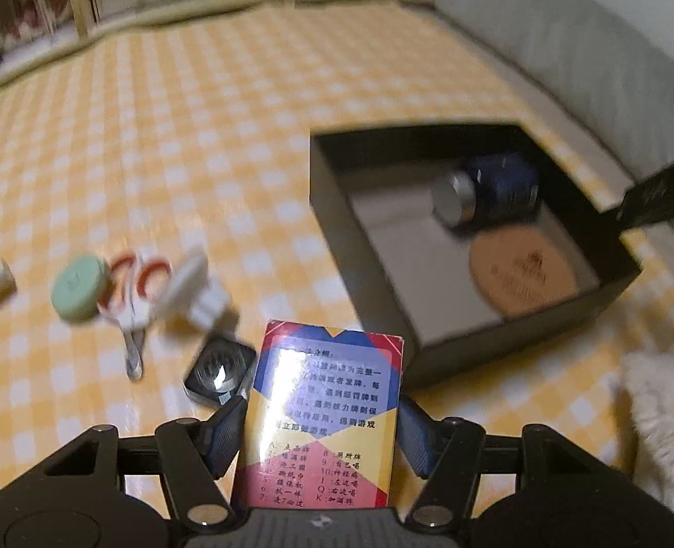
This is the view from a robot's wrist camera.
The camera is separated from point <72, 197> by 28.3 centimetres.
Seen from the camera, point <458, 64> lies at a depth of 49.0 centimetres.
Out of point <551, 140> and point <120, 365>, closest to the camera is point <120, 365>.
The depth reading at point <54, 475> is 6.1 centimetres.
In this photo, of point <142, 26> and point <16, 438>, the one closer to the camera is point <16, 438>.
